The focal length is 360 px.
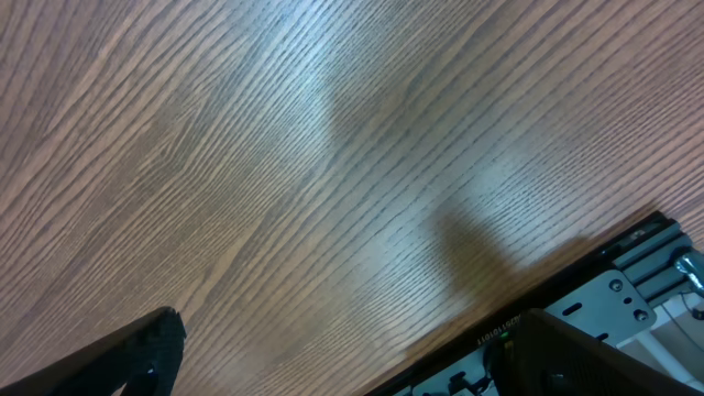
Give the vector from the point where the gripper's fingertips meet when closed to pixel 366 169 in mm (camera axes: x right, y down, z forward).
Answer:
(14, -55, 176)

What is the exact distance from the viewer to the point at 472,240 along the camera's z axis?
0.948 ft

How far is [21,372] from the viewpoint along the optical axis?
37.9 centimetres

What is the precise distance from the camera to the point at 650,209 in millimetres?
270

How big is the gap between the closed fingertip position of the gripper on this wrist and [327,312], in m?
0.243

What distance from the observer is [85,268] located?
32.2 centimetres

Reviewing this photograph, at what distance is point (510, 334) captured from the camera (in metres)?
0.279

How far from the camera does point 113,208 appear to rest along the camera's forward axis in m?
0.296

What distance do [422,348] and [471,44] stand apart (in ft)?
0.834

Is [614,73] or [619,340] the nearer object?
[614,73]

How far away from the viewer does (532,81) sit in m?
0.240

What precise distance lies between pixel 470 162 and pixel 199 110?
203 millimetres

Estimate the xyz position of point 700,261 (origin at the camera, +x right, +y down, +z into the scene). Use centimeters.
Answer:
(25.7, 4.7, 26.0)

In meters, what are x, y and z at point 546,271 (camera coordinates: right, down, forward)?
(0.161, 0.061, 0.289)

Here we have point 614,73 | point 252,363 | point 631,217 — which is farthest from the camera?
point 252,363

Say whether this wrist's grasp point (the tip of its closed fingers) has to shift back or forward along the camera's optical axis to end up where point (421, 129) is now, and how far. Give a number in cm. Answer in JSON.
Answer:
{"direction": "forward", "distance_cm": 16.2}

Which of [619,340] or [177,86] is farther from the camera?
[619,340]

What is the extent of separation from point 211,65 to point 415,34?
0.141 meters

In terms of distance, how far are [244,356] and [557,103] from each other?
1.149 feet

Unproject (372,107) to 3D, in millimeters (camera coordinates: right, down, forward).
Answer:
(17, -63, 253)

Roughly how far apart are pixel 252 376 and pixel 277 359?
0.038m

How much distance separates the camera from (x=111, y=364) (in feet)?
0.223

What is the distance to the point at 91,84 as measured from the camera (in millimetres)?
258

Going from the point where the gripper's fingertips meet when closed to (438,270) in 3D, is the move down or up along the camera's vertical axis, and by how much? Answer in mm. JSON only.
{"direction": "down", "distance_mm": 27}

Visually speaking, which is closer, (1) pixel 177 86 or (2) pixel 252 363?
(1) pixel 177 86

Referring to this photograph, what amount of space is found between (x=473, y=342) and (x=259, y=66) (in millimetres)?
266

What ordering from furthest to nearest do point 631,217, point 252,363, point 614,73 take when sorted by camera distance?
point 252,363, point 631,217, point 614,73
